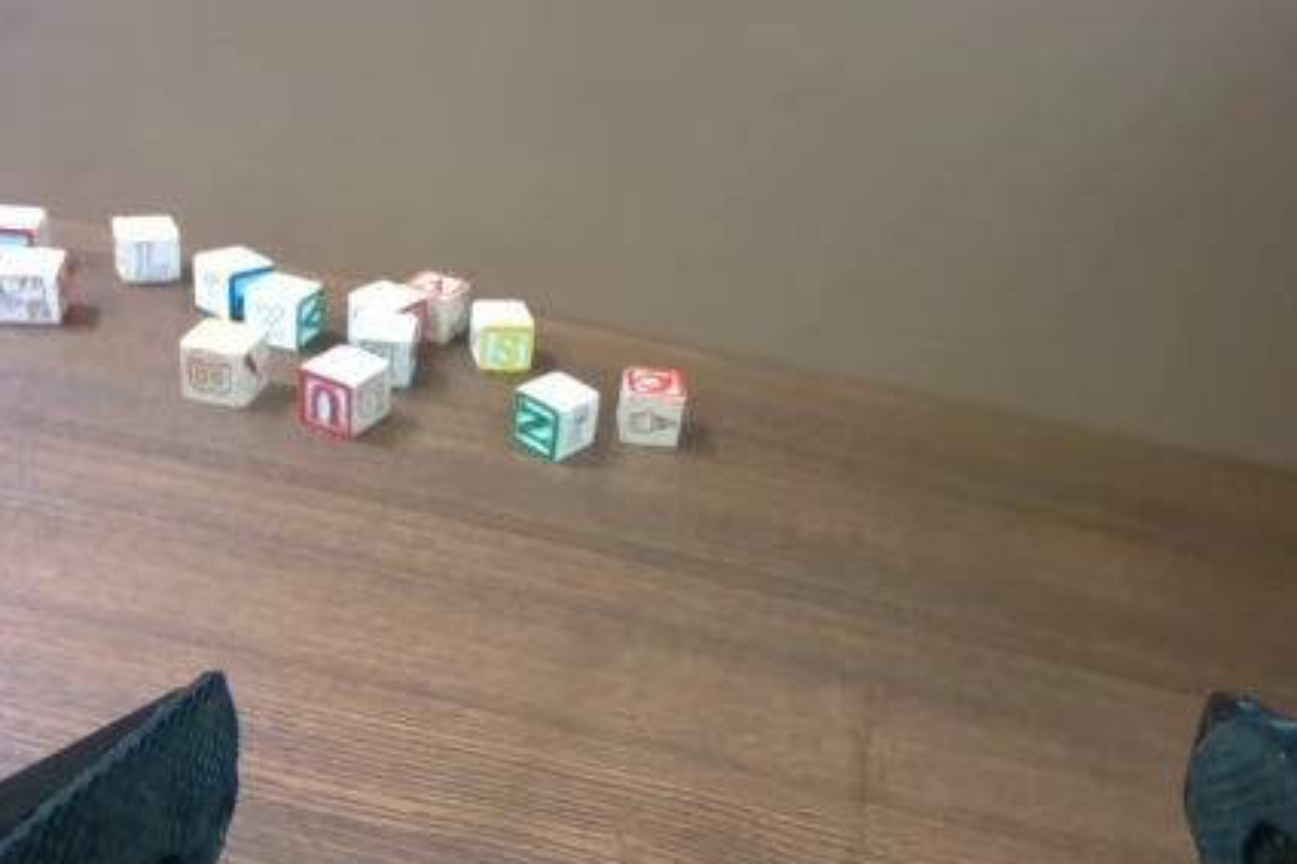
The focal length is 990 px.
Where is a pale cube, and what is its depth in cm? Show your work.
Pixel: (346, 377)
Endpoints: (300, 390), (389, 390)
Size in the image = 389 - 300 = 89 px
Real size: about 3.9 cm
Depth = focal length * real size / size in the image = 990 * 3.9 / 89 = 43.4 cm
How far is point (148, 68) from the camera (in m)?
0.584
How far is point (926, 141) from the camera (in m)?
0.569
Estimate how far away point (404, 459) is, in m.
0.453
